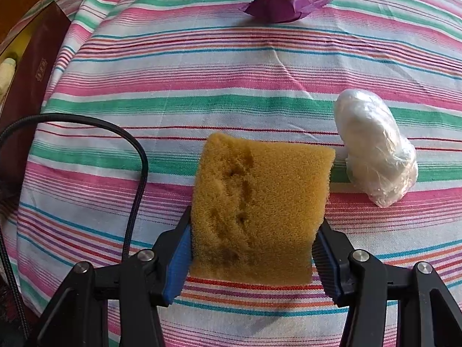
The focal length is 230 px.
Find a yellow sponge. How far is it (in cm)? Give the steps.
Pixel: (258, 206)
Edges: (191, 203), (323, 219)
Size in the image = √((323 - 191)² + (219 - 203)²) = 133 px
Physical size ≈ 5.9 cm
Distance from the camera = focal length × physical size / size in the image = 230 × 5.9 / 133 = 10.2 cm
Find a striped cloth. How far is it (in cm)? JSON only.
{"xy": [215, 68], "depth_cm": 16.7}
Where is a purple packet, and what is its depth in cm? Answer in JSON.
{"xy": [286, 2], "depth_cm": 14.9}
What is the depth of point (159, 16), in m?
0.198
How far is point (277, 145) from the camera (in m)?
0.104
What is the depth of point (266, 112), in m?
0.149
